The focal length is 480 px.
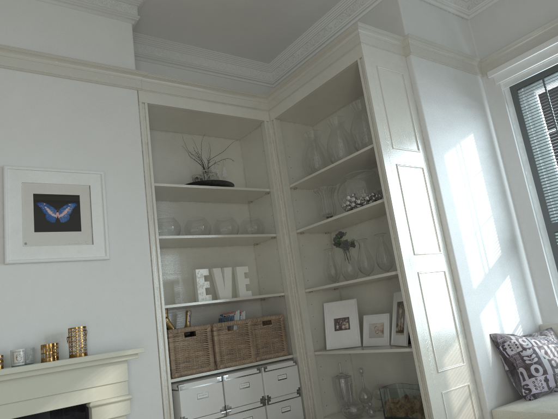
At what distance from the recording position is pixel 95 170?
2696mm

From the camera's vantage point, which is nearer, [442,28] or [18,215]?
[18,215]

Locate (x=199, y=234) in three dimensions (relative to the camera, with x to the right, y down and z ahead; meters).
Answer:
(-0.51, 0.16, 3.09)

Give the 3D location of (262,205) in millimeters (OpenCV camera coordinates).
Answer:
(-118, -30, 3545)

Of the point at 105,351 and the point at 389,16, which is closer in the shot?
the point at 105,351

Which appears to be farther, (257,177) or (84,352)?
(257,177)

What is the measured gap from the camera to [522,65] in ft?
10.6

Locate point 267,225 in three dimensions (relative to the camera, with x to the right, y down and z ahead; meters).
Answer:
(-0.08, 0.11, 3.49)

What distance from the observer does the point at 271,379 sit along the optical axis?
296 cm

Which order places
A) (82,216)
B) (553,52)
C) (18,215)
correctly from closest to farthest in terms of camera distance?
(18,215), (82,216), (553,52)

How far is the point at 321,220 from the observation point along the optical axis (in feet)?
11.6

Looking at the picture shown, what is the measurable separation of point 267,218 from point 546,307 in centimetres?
192

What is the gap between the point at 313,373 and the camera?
3120mm

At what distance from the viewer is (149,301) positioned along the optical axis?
2684 millimetres

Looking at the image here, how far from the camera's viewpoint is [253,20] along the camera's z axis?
3.50 metres

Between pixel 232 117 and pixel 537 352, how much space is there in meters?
2.37

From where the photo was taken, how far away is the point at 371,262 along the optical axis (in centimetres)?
301

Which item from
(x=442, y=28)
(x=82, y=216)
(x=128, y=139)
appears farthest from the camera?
(x=442, y=28)

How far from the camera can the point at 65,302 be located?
2434 mm

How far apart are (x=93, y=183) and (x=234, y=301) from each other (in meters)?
1.15

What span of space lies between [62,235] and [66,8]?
1369 millimetres

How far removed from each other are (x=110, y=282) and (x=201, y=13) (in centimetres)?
194

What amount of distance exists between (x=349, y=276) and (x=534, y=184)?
4.42 ft
